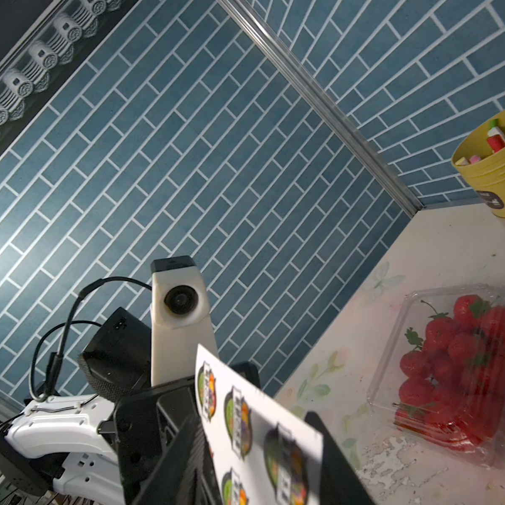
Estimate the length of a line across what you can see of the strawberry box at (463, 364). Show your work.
Physical size ≈ 20.3 cm
Opposite edges: (431, 444), (494, 287)
Apparent size = √((494 - 431)² + (444 - 287)²) = 169 px
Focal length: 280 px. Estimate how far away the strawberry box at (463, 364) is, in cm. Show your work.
Distance from the camera = focal length × physical size / apparent size = 280 × 20.3 / 169 = 33.6 cm
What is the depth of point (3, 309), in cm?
65.9
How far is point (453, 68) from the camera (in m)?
0.46
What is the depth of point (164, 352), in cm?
19.2
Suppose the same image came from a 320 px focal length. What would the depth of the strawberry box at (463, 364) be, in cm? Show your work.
Distance from the camera = focal length × physical size / apparent size = 320 × 20.3 / 169 = 38.4 cm
